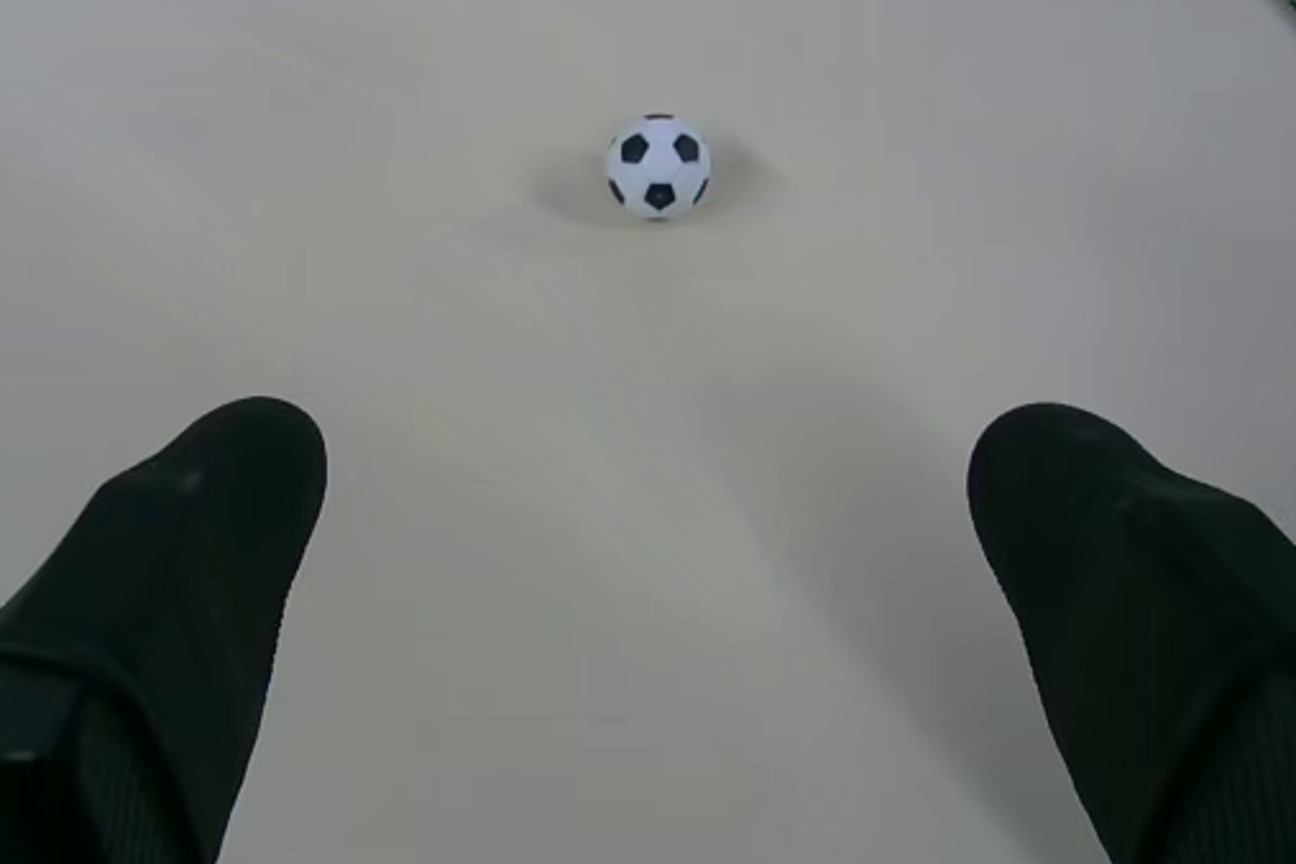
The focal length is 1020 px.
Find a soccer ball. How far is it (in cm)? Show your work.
Pixel: (660, 169)
Edges: (607, 167), (709, 167)
Span in the image = 709 - 607 = 102 px
Real span ~ 2.3 cm
Depth = focal length * real span / span in the image = 1020 * 2.3 / 102 = 23.0 cm
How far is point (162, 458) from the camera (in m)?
0.08
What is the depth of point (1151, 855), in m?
0.07
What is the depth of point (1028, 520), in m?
0.09
